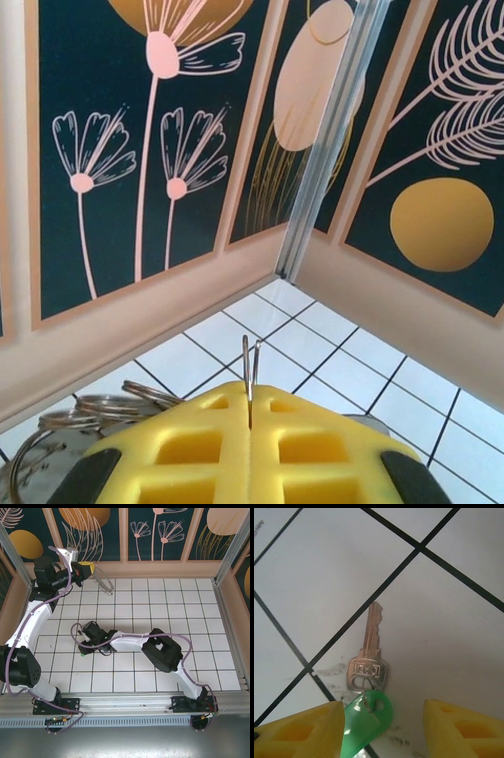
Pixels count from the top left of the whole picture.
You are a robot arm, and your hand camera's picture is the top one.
From where the picture was taken, the point at (374,223) is about 84.0 centimetres away.
The direct distance between the point at (476,419) and the point at (450,113) works out to 50.9 centimetres.
The camera is separated from the point at (450,113) by 70.9 centimetres.
Of the two, the point at (260,111) and the point at (33,190), the one nearest the camera is the point at (33,190).
